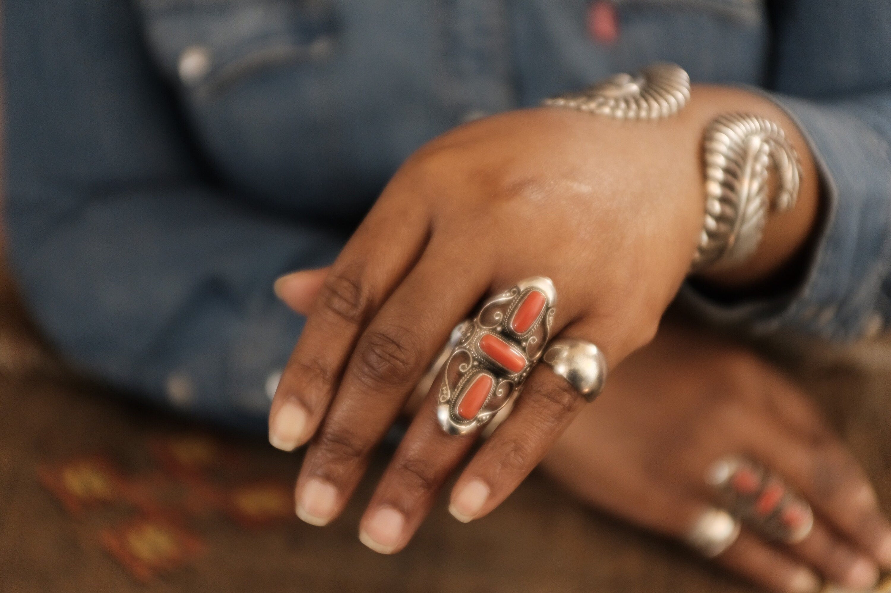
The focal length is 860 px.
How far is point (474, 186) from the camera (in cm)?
25.5
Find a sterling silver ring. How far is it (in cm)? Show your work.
Pixel: (495, 355)
Edges: (445, 430), (545, 278)
Apparent size = √((545 - 445)² + (430 - 278)²) = 182 px
Actual size ≈ 5.2 cm
Distance from the camera = focal length · actual size / apparent size = 860 · 5.2 / 182 = 24.6 cm
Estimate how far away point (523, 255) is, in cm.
24.9
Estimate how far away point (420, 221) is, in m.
0.26
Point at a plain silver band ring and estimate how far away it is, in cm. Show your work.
Pixel: (578, 365)
Edges: (551, 341), (602, 387)
Apparent size = √((602 - 551)² + (387 - 341)²) = 69 px
Actual size ≈ 2.0 cm
Distance from the camera = focal length · actual size / apparent size = 860 · 2.0 / 69 = 24.9 cm
